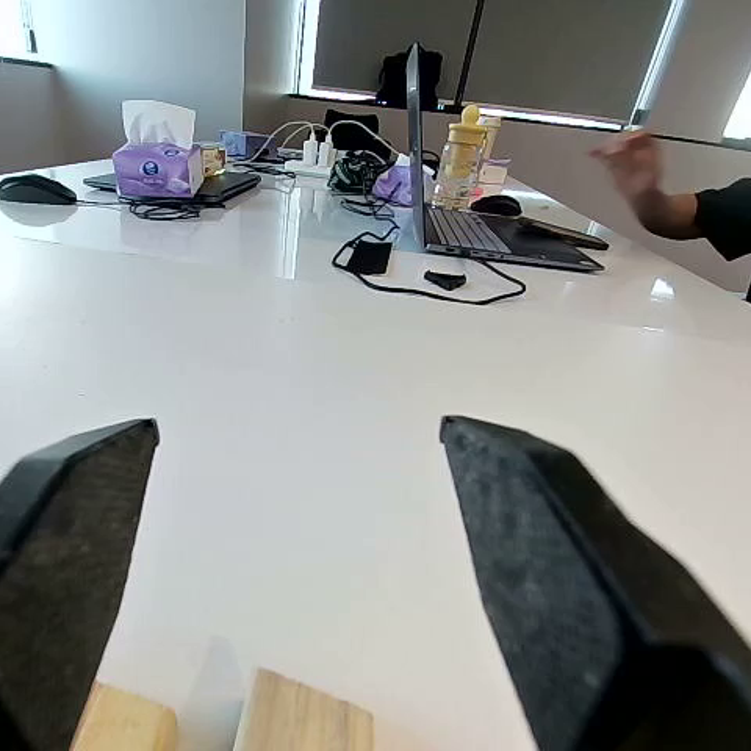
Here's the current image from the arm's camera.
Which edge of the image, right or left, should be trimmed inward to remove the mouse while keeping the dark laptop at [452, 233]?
Left

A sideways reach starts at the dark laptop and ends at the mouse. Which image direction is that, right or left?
Left

